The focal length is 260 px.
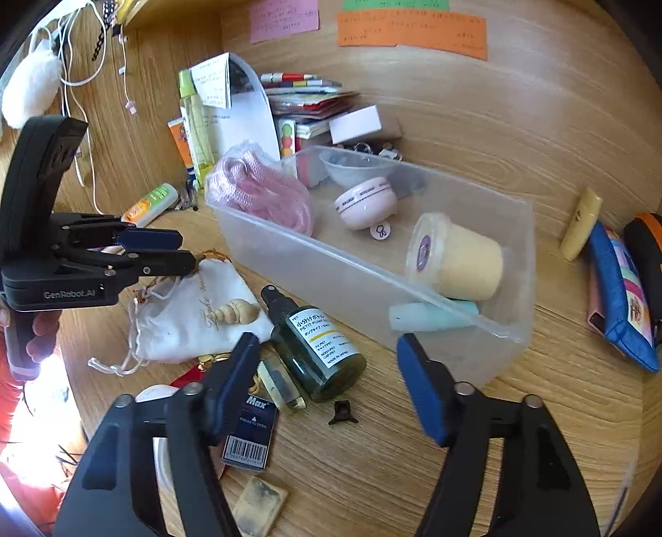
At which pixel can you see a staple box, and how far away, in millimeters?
(248,433), 125 millimeters

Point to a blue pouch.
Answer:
[620,297]

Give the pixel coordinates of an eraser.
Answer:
(258, 505)

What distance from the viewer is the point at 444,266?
0.507 ft

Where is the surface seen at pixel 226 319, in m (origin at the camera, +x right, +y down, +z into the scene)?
(-0.068, 0.030, 0.163)

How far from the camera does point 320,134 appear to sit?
0.295 metres

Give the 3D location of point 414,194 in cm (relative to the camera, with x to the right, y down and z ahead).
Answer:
(9.3, -8.5, 24.9)

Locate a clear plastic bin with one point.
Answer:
(509, 330)

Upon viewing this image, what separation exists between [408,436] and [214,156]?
0.444 metres

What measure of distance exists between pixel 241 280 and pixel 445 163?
303 millimetres

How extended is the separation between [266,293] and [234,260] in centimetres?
9.1

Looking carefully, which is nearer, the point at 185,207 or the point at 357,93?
the point at 357,93

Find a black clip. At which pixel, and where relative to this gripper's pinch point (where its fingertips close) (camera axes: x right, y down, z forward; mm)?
(342, 413), offset (9, 48, 11)

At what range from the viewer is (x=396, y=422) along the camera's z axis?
139mm

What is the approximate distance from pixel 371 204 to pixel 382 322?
0.115 metres

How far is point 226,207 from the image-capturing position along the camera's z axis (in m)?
0.192

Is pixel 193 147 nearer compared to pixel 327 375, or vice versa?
pixel 327 375

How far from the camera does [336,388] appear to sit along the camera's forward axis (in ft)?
0.467

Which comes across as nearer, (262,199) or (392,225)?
(262,199)

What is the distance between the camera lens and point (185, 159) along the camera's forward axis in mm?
387

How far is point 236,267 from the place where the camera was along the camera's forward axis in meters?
0.250

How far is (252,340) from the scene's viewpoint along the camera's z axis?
0.102 metres

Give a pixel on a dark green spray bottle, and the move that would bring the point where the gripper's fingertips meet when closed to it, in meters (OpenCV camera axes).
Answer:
(319, 342), offset (-0.005, 0.002, 0.012)
